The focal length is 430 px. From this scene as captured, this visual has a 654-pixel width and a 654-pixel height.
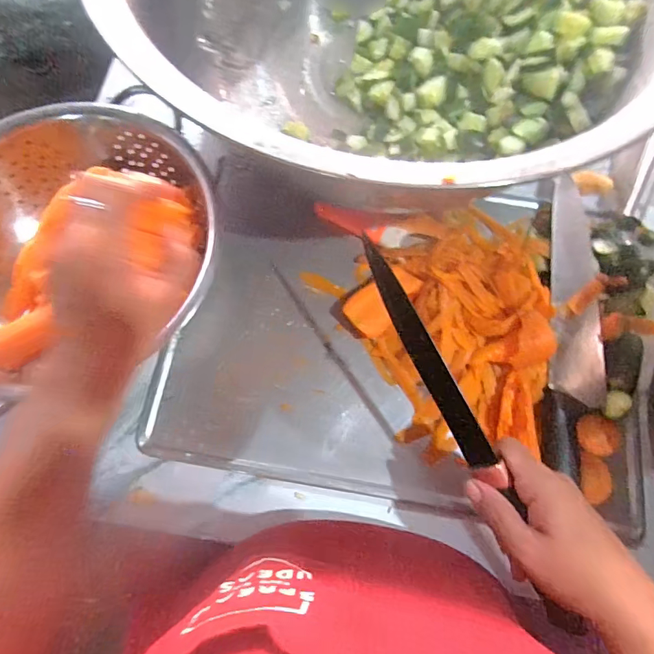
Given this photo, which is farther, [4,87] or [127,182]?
[4,87]

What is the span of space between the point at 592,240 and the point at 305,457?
376 mm

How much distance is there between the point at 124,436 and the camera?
404 millimetres

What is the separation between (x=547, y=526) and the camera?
0.278 m

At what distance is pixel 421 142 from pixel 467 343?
0.219 meters

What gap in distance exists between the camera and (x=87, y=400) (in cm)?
25.1

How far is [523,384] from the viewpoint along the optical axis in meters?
0.390

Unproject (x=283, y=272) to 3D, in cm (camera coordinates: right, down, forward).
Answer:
(-4.5, -5.7, 44.8)

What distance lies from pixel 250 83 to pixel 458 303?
0.354m

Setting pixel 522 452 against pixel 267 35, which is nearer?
pixel 522 452

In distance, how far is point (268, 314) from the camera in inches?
17.34

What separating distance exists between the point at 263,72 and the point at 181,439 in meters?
0.431

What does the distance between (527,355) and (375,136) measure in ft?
0.943

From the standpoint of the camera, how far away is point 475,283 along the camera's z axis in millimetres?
413

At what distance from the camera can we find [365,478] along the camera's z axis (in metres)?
0.392

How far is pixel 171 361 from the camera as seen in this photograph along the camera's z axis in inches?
16.56

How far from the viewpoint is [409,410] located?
1.346 ft

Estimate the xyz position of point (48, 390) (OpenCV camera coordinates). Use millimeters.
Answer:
(-159, 37, 248)

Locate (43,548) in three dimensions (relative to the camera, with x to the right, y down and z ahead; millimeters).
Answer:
(-156, 121, 238)

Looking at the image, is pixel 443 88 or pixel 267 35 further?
pixel 267 35

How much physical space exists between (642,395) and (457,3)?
1.490 ft

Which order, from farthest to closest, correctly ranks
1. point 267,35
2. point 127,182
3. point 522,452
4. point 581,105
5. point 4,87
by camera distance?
1. point 4,87
2. point 267,35
3. point 581,105
4. point 522,452
5. point 127,182

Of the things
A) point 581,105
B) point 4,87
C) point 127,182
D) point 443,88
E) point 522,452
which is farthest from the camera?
point 4,87
